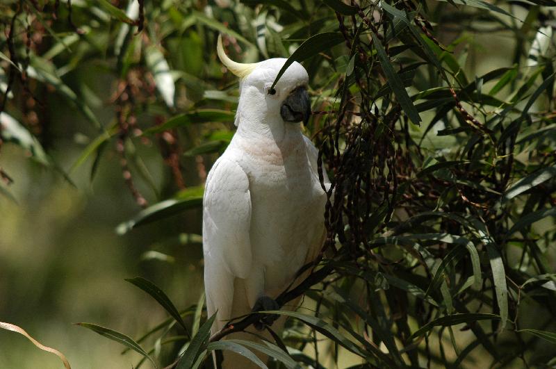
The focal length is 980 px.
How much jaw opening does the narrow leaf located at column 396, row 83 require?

0.014 m

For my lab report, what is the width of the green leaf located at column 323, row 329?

0.015 m

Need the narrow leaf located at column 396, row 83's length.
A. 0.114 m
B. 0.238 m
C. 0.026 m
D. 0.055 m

A

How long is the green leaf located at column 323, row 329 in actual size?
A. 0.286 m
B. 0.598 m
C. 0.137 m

C

